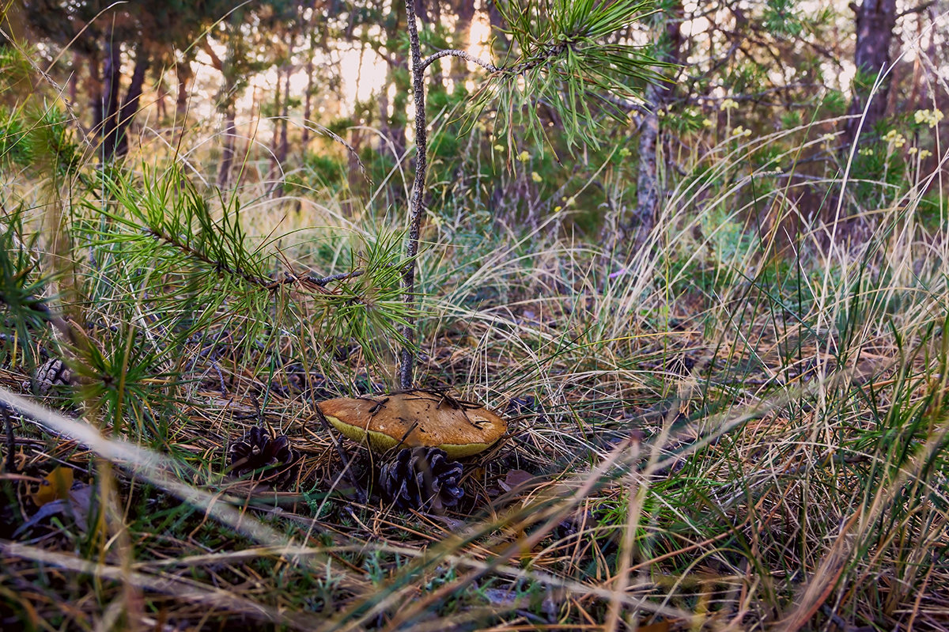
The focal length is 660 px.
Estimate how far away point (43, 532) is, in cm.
27.9
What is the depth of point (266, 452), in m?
0.387
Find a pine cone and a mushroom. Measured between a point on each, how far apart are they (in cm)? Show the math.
Pine cone: pixel (421, 479), depth ≈ 37.8 cm
Mushroom: pixel (416, 422), depth ≈ 37.2 cm
Gap in the image plane ≈ 3.4 cm
Depth gap = 37.8 - 37.2 = 0.6 cm
Distance = sqrt(gap in the image plane^2 + depth gap^2) = sqrt(3.4^2 + 0.6^2) = 3.5 cm
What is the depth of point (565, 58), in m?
0.374
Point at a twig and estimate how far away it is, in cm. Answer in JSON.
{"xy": [462, 56], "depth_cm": 39.5}
